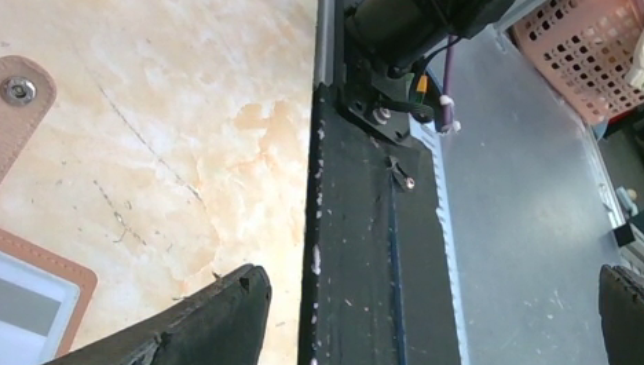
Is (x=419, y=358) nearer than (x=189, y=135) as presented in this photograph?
No

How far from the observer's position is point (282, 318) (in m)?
0.290

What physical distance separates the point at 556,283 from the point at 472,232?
13.4cm

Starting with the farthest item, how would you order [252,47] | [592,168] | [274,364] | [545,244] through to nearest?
1. [592,168]
2. [545,244]
3. [252,47]
4. [274,364]

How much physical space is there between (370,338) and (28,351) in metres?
0.171

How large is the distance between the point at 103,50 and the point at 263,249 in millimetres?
118

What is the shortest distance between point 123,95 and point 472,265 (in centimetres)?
26.6

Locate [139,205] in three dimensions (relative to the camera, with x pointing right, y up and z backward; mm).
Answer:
(-75, -10, -268)

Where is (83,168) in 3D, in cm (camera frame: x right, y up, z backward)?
(-9.3, 0.5, -25.8)

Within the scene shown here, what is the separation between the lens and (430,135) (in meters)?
0.491

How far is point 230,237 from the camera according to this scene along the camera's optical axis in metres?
0.294

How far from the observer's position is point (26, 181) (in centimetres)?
24.0

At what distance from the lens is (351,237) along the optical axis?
355mm

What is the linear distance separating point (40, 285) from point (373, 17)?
1.021 ft

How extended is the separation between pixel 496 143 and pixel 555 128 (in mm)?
245

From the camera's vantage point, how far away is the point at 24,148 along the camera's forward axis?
230 millimetres

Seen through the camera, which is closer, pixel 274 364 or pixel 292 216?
pixel 274 364

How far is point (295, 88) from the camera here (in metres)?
0.394

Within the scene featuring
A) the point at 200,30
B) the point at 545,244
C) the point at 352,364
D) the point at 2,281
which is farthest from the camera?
the point at 545,244

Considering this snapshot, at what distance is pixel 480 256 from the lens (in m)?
0.450

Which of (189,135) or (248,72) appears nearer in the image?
(189,135)

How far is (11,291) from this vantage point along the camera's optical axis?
0.207 metres

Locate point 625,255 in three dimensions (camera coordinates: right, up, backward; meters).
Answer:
(0.406, -0.098, -0.738)
